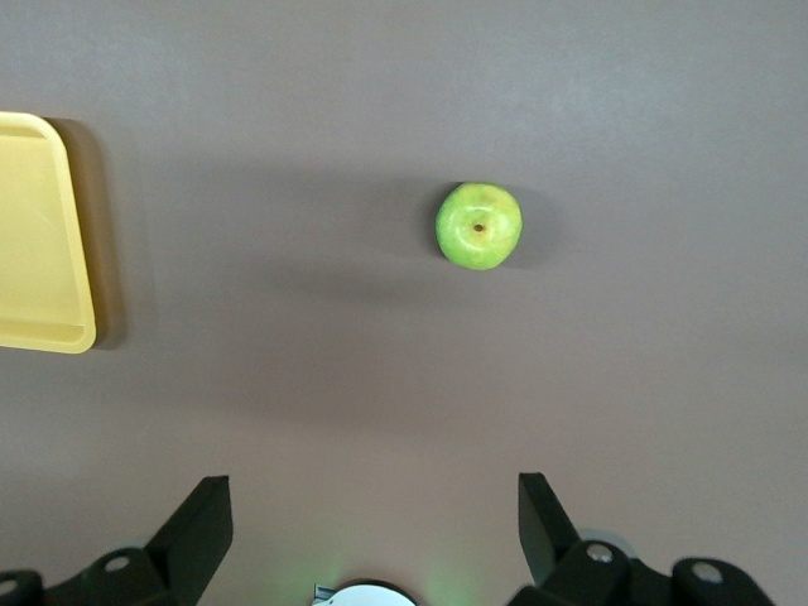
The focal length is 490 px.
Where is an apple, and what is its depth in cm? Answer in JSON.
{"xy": [477, 224], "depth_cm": 42.3}
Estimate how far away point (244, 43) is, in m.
0.458
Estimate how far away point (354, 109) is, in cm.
46.4
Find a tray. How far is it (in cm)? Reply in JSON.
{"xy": [46, 302], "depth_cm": 57.6}
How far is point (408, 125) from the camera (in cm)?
46.3
